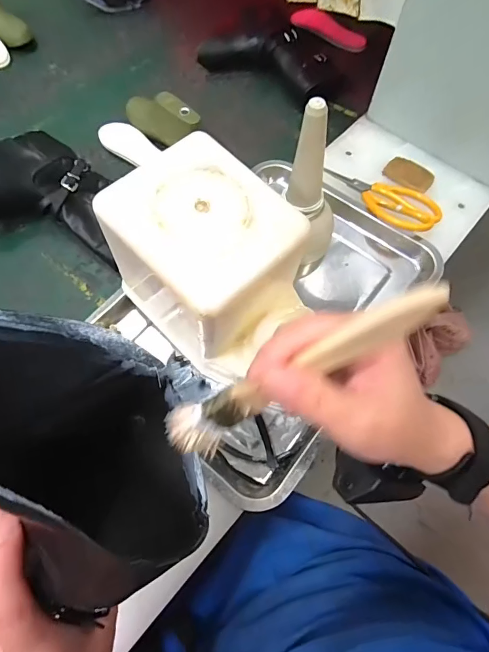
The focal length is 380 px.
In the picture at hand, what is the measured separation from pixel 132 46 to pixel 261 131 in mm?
357

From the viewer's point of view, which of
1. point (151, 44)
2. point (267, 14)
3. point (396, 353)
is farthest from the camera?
point (151, 44)

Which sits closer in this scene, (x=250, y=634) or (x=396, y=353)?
(x=396, y=353)

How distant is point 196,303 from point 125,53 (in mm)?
729

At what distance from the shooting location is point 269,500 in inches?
14.55

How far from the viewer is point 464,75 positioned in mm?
533

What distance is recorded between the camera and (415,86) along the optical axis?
56.9 cm

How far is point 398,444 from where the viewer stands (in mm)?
180

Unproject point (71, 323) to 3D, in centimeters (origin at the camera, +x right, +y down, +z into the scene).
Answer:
(-8.5, -0.1, 18.8)

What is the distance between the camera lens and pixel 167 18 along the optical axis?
0.810m

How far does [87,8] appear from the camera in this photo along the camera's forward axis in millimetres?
803

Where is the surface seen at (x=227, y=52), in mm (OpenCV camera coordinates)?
(-32, -498, 700)

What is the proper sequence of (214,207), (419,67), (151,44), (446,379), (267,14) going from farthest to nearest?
(446,379) > (151,44) > (267,14) > (419,67) > (214,207)

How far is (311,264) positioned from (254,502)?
314mm

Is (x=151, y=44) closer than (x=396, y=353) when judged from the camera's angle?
No

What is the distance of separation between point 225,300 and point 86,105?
600 mm

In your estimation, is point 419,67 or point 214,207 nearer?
point 214,207

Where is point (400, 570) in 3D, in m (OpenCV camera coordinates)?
(0.151, 0.237, 0.373)

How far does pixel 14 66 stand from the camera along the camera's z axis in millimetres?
745

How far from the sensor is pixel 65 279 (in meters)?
0.547

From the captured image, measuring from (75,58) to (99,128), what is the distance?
21.8 cm

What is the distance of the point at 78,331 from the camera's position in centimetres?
19.0

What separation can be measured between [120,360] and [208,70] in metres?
0.745
